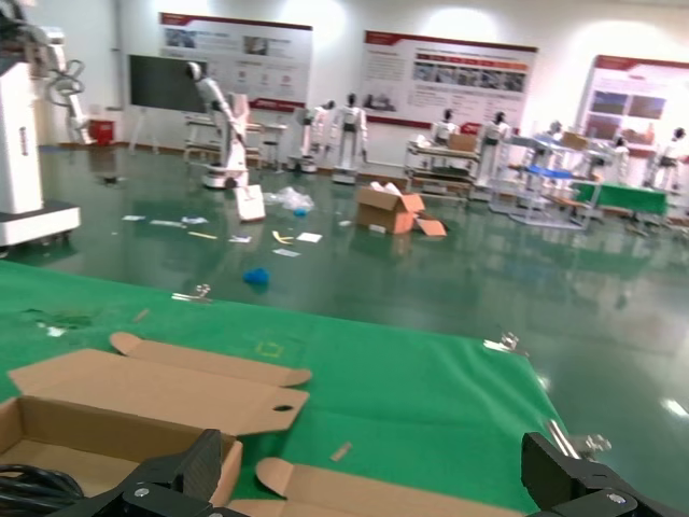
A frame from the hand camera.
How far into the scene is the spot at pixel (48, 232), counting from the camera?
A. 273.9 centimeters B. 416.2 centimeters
A
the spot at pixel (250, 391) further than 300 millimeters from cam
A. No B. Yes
B
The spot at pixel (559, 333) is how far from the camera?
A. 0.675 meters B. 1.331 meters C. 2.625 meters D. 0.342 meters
C
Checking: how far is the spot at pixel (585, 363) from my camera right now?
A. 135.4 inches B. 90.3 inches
B
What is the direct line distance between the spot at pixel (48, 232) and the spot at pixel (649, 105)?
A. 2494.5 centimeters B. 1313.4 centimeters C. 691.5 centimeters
C
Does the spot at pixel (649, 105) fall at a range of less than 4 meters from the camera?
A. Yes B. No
B
